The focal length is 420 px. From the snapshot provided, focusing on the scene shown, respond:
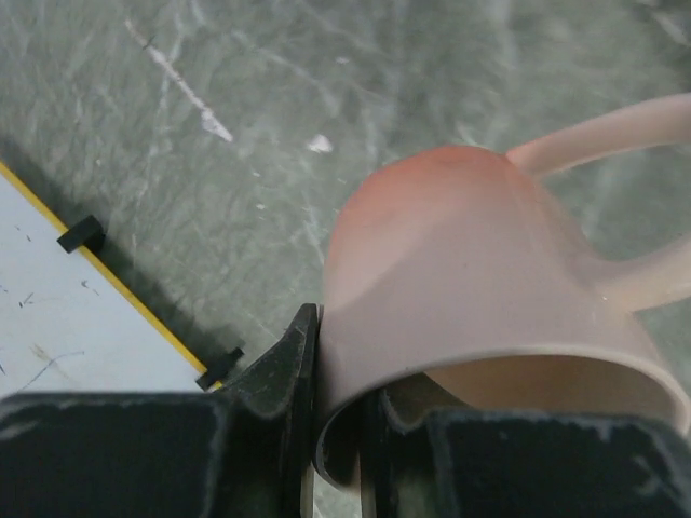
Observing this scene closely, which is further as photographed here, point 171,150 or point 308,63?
point 171,150

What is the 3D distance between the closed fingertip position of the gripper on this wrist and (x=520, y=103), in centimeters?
17.8

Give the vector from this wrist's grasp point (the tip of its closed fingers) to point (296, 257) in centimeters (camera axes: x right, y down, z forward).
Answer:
(-3.6, -2.2, 16.2)

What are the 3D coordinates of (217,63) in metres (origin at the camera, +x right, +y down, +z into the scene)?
(-0.084, -0.132, 0.278)

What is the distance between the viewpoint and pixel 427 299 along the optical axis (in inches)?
3.42

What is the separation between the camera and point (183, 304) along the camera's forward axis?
1.148 feet

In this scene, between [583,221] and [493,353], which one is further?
[583,221]

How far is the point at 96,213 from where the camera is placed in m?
0.340

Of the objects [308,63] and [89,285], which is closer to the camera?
[308,63]

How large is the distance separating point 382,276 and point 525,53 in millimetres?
205

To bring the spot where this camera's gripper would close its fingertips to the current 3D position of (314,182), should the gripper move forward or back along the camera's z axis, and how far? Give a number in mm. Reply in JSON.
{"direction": "forward", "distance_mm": 140}

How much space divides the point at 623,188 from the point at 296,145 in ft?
0.665

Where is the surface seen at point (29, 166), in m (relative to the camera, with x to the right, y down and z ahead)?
(-0.257, -0.078, 0.341)

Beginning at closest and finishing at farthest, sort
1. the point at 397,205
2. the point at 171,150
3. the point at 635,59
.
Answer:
the point at 397,205, the point at 635,59, the point at 171,150

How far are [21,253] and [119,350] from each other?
103 mm

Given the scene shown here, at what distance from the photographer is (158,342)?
12.90 inches

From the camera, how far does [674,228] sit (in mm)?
245

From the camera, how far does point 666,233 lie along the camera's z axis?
9.74 inches

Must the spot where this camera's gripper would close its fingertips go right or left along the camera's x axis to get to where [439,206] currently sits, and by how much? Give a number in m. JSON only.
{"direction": "right", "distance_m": 0.022}

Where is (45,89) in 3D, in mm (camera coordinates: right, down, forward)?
(-225, -130, 315)

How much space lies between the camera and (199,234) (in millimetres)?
324

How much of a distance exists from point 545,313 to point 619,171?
0.703 feet

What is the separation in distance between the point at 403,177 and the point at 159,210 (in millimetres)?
260

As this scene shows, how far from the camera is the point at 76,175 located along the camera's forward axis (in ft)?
1.094

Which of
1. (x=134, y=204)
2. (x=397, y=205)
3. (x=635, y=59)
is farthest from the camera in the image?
(x=134, y=204)

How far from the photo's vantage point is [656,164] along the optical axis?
0.780 ft

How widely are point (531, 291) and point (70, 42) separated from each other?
0.355 m
